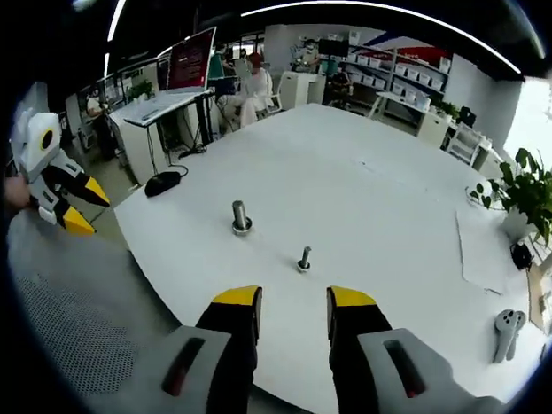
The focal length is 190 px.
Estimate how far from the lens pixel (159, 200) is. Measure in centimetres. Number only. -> 40.8
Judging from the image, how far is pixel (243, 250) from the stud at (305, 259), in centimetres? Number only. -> 11.0
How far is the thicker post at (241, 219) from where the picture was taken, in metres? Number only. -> 0.318
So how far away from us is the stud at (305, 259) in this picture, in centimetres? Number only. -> 26.8
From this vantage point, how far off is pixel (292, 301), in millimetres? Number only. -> 248
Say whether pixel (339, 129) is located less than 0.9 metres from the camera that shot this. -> Yes.
